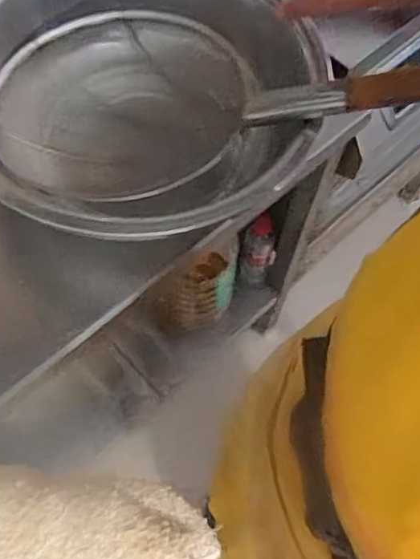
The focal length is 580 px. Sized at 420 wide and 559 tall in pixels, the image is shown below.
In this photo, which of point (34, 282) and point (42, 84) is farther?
point (34, 282)

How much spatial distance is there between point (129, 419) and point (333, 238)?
54.0 cm

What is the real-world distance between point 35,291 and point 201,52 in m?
0.395

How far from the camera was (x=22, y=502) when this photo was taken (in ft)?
0.921

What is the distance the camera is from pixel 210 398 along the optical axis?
1143mm

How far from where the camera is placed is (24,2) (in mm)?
632

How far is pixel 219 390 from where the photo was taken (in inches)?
45.37

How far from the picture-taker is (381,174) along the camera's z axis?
1148mm

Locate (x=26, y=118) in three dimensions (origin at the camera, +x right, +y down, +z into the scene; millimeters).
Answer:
(-210, -186, 664)

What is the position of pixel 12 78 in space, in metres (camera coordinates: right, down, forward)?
(-0.224, -0.230, 0.654)

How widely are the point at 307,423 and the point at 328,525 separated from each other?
0.198 ft

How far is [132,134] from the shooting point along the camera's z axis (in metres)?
0.715

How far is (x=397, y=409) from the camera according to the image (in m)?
0.281

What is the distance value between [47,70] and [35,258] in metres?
0.270

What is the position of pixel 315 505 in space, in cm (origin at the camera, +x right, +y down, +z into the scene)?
(6.5, 13.9, 36.8)

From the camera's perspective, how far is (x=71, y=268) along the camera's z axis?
844mm

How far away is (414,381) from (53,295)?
0.648 metres

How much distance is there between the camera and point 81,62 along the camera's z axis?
0.689 meters

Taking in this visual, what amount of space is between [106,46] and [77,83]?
5.5cm
